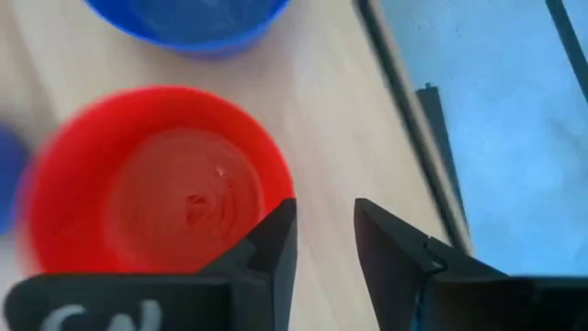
[request] How far should the end effector advance along its axis to be level with the red bowl at x=148, y=184? No need to be exact. Use a full sentence.
[reply] Counting only the direction the gripper points, the red bowl at x=148, y=184 is ahead of the jaw tips by 104 millimetres.
[request] lateral delta fingertips to the red bowl at x=148, y=184
No need to be exact. Use a full sentence.
[reply] The left/right gap between the gripper fingers and the red bowl at x=148, y=184 measures 118 millimetres left.
